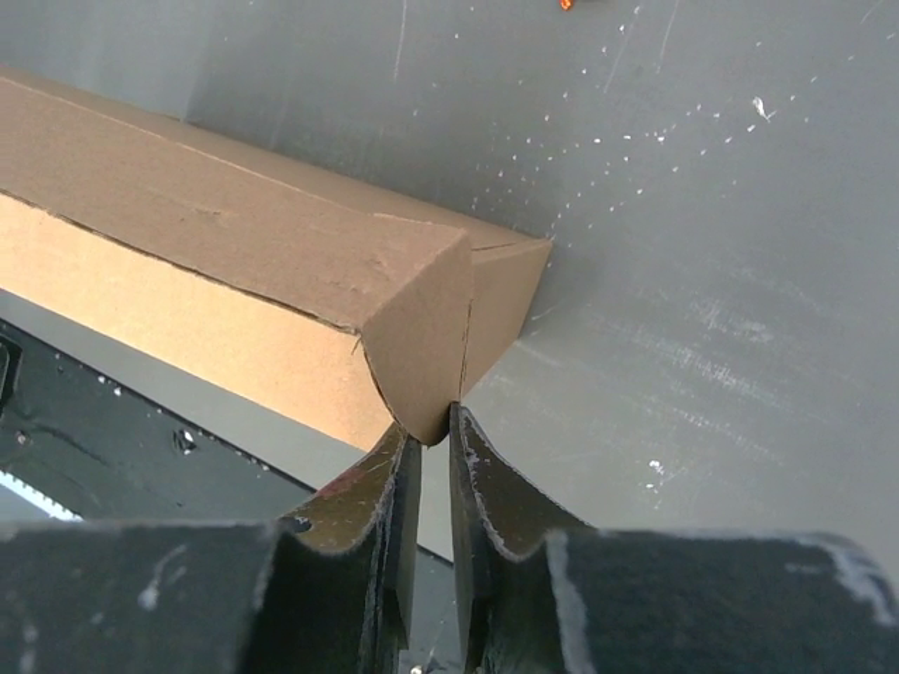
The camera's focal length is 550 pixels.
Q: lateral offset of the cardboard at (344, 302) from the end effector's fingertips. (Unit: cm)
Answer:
Looks like 2.3 centimetres to the left.
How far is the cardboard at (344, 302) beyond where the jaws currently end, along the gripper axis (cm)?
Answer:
Approx. 1.8 centimetres.
